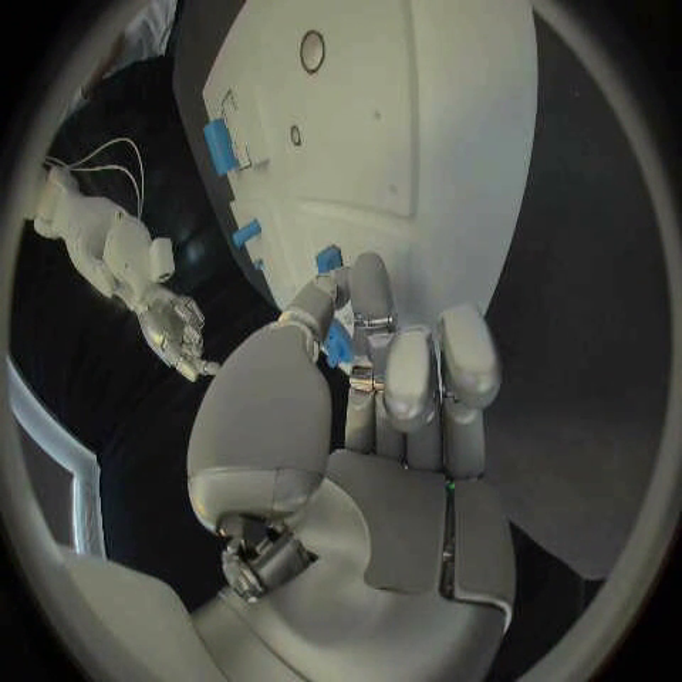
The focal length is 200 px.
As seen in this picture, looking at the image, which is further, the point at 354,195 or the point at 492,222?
the point at 354,195

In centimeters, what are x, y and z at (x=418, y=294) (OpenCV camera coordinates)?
(4.7, -2.3, 11.3)

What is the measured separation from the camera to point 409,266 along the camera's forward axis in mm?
106

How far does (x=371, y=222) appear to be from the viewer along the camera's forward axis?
10.8 cm

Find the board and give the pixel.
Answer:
(426, 128)

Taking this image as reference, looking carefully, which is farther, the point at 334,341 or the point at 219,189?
the point at 219,189

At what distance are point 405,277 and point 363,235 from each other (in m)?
0.036

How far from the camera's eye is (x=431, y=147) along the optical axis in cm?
6.2

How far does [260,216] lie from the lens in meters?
0.212

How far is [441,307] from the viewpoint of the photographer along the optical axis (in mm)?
105

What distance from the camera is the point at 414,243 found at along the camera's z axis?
9.6cm

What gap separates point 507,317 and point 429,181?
67 mm

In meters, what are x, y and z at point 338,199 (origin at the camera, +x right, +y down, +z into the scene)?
(-0.003, -0.072, 0.111)

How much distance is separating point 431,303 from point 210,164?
1.514 feet

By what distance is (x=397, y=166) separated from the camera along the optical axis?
7.4 cm

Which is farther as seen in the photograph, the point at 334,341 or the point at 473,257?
the point at 334,341

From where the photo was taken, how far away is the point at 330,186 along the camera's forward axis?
0.110 meters

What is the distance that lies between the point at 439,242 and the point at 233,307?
1.373 metres
